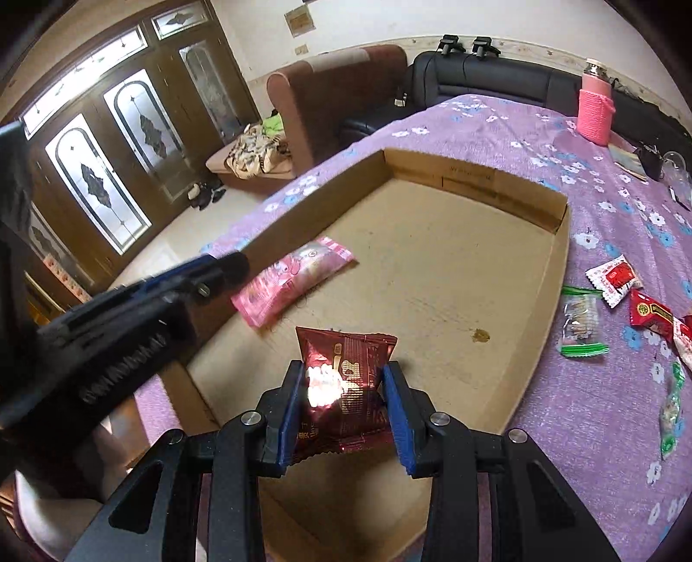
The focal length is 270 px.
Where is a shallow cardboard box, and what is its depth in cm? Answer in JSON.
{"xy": [475, 173], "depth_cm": 20.8}
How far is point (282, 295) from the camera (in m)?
0.19
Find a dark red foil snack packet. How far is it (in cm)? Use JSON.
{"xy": [346, 354], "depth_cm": 11.5}
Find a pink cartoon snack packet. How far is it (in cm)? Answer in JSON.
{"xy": [293, 276], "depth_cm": 19.3}
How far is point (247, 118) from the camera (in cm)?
251.5
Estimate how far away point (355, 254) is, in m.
0.22
